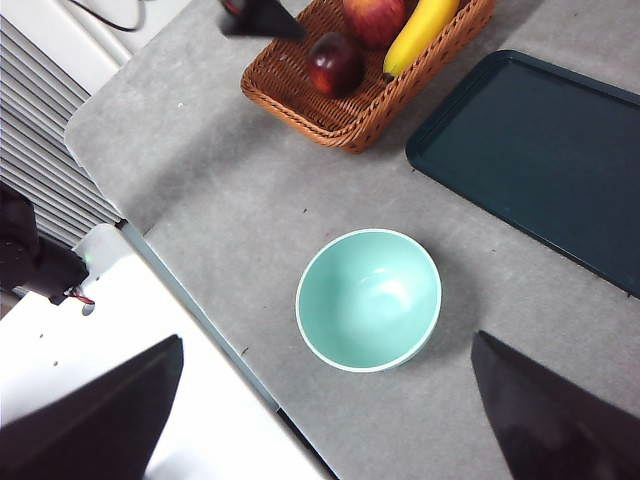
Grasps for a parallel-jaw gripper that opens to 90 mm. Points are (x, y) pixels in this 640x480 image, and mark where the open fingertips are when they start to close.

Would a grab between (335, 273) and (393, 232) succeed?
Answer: No

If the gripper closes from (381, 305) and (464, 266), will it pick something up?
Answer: Yes

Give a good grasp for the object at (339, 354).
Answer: [[381, 314], [403, 223]]

